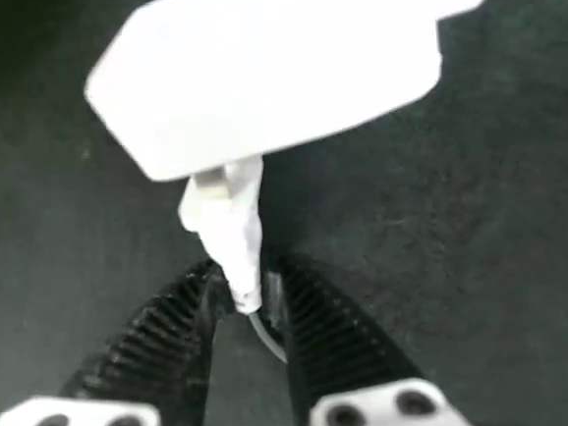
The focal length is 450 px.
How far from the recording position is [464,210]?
111 millimetres

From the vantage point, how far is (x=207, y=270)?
11.7cm

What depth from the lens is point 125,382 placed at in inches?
3.22

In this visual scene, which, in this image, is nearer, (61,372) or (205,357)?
(205,357)

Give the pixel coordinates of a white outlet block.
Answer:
[279,61]

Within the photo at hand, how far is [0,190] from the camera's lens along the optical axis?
132mm

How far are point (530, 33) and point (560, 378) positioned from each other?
0.329 ft

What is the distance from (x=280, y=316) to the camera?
11.2 cm

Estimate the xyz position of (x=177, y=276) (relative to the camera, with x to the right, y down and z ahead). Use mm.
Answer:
(-33, 20, 138)

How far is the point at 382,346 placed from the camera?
91mm

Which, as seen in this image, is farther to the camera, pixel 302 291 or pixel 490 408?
pixel 490 408

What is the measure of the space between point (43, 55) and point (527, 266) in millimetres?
131

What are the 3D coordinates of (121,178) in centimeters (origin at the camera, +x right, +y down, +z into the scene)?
(-4.5, -1.0, 12.3)

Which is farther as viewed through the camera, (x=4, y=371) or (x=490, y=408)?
(x=4, y=371)

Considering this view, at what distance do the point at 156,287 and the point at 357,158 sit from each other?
0.077 m

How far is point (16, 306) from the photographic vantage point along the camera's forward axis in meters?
0.157

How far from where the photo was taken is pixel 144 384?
3.24 inches

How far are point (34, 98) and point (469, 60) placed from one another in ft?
0.346

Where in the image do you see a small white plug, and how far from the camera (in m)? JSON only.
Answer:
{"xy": [228, 230], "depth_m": 0.101}
